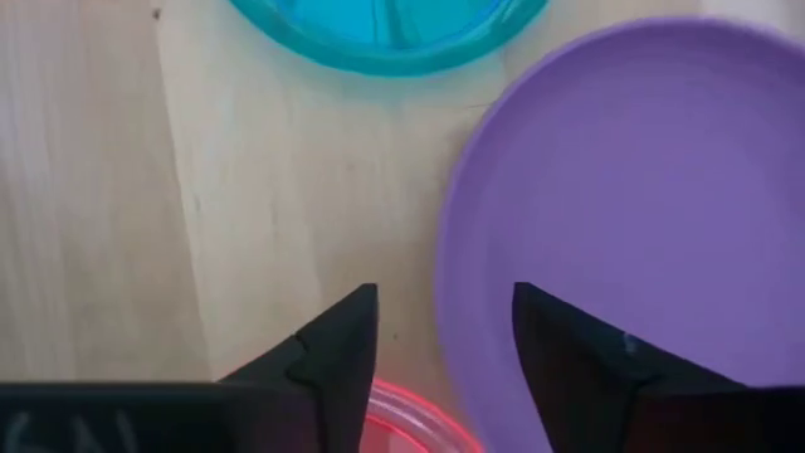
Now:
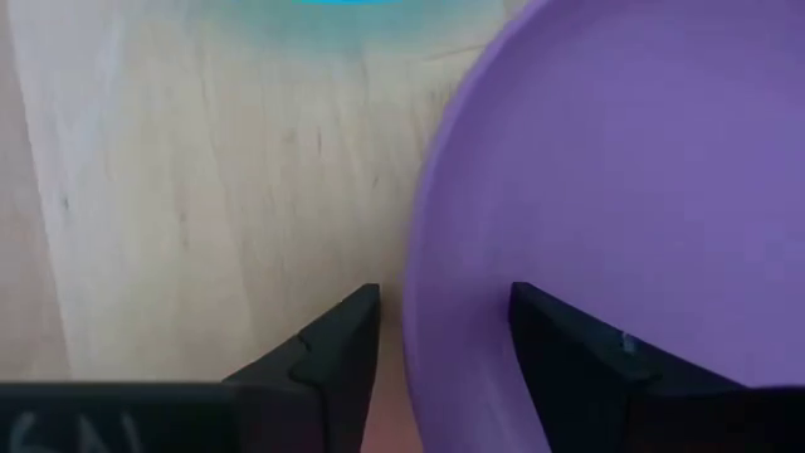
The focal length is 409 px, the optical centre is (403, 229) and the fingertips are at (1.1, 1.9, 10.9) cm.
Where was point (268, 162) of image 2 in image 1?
[335, 185]
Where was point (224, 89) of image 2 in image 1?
[306, 131]
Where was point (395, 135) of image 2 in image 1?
[424, 166]
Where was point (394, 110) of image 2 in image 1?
[423, 148]
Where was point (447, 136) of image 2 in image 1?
[459, 170]
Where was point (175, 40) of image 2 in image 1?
[274, 96]
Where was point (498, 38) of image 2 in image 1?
[500, 99]
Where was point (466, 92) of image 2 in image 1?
[472, 140]
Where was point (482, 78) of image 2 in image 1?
[489, 129]
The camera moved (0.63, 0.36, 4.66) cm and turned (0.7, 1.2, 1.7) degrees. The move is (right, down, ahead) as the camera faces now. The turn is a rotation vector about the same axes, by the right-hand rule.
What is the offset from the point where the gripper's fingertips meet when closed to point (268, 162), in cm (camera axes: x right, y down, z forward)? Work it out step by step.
Same point in image 1: (335, 185)
Lens distortion: small
Corrected for the turn = (335, 185) rotated by (-0.7, -1.2, -1.7) degrees = (325, 192)
Disparity in x = 325 - 268 = 57 px
Pixels from centre = 325 - 403 = -78 px
Depth = (focal length * move right - pixels from centre * move ahead) / disparity = (409 * 0.63 - (-78) * 4.66) / 57 = (257.67 - (-363.48)) / 57 = 621.15 / 57 = 10.9 cm
Right of the camera = (x - centre x) * depth / focal length = (268 - 403) * 10.9 / 409 = -3.6 cm
Down from the camera = (y - centre y) * depth / focal length = (162 - 229) * 10.9 / 409 = -1.8 cm
From the fingertips = (right, down, depth) - fingertips = (-3.6, -1.8, 10.9) - (1.1, 1.9, 10.9) = (-4.7, -3.7, 0.0) cm
Would closing now pinch that exact spot? no
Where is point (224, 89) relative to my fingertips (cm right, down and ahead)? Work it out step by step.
Same point in image 1: (306, 131)
Lens distortion: small
Corrected for the turn = (306, 131) rotated by (-0.7, -1.2, -1.7) degrees = (294, 139)
Disparity in x = 294 - 224 = 70 px
Pixels from centre = 294 - 403 = -109 px
Depth = (focal length * move right - pixels from centre * move ahead) / disparity = (409 * 0.63 - (-109) * 4.66) / 70 = (257.67 - (-507.94)) / 70 = 765.61 / 70 = 10.9 cm
Right of the camera = (x - centre x) * depth / focal length = (224 - 403) * 10.9 / 409 = -4.8 cm
Down from the camera = (y - centre y) * depth / focal length = (89 - 229) * 10.9 / 409 = -3.7 cm
From the fingertips = (right, down, depth) - fingertips = (-4.8, -3.7, 10.9) - (1.1, 1.9, 10.9) = (-5.9, -5.6, 0.0) cm
Would closing now pinch that exact spot? no
